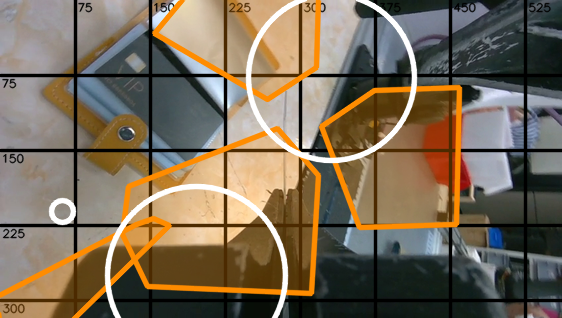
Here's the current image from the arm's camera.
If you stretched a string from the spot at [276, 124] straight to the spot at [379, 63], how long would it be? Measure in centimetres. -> 29.9 cm.
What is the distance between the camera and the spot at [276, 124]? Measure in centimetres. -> 31.5 cm.
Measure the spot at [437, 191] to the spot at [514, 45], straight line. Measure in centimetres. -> 72.6 cm.
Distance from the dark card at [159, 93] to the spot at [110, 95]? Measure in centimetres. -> 3.1 cm.
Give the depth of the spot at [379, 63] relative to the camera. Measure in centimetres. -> 51.3 cm.
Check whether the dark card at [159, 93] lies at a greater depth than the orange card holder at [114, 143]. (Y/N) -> Y.
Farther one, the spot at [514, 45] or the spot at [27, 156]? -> The spot at [27, 156].
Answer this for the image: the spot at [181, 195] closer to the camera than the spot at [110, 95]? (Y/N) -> N.
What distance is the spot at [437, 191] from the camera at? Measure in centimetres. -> 74.4 cm.
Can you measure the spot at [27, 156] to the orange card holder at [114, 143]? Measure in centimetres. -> 4.4 cm.
